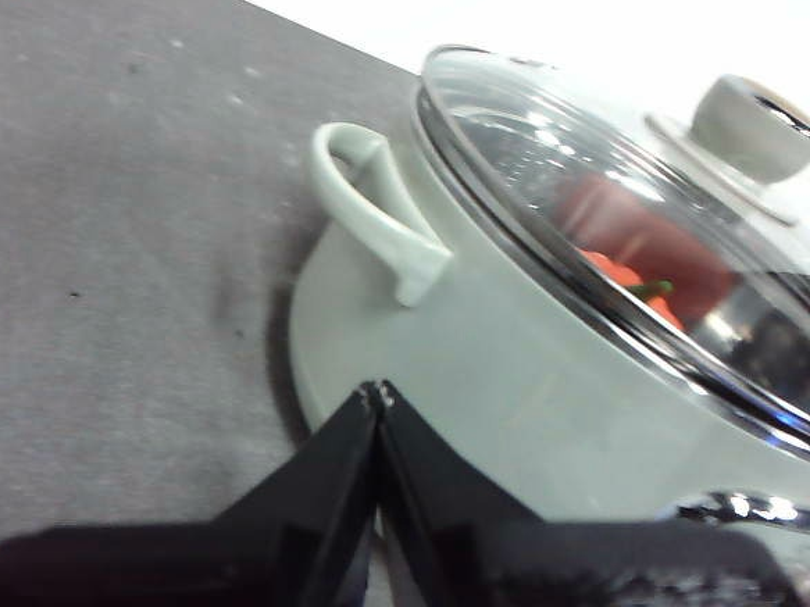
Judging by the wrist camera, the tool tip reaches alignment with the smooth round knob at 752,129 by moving up.
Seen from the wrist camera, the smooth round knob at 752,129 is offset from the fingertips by 13 cm right.
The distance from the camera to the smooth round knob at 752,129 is 22 cm.
